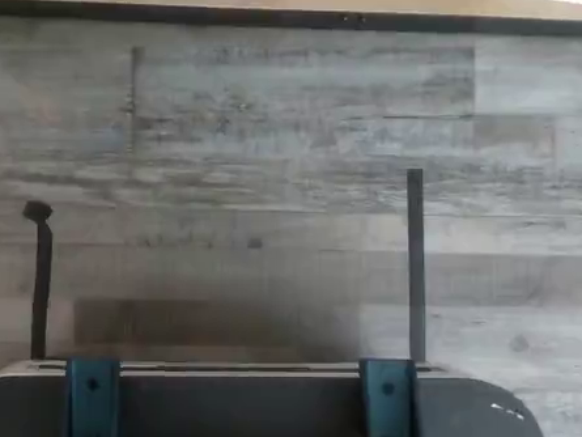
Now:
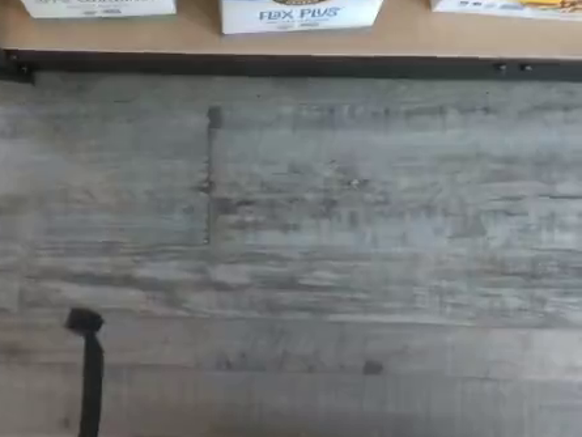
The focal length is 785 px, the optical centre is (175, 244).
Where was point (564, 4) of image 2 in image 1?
out of view
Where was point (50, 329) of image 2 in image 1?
[10, 217]
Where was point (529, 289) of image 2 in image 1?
[366, 185]
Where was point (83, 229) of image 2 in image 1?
[35, 140]
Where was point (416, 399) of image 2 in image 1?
[285, 266]
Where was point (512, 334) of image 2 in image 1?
[353, 217]
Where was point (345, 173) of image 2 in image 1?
[236, 99]
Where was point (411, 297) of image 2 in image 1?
[283, 192]
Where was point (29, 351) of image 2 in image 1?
out of view
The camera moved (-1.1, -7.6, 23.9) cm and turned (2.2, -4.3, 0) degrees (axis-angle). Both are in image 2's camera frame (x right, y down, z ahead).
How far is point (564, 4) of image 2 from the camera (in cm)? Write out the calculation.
Match in image 1: out of view, so can't triangulate
Depth by eye ≈ 61.6 cm
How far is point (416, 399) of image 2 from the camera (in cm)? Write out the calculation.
Match in image 1: (285, 266)
Lens distortion: small
With the camera's turn undone = (285, 266) rotated by (-2.2, 4.3, 0) degrees = (346, 297)
Parallax in y = 297 - 399 = -102 px
Pixels from centre = 297 - 244 = 53 px
Depth = (focal length * move down - pixels from centre * move ahead) / parallax = (785 * (-7.6) - 53 * 23.9) / (-102) = (-5966 - 1266.7) / (-102) = -7232.7 / (-102) = 70.9 cm
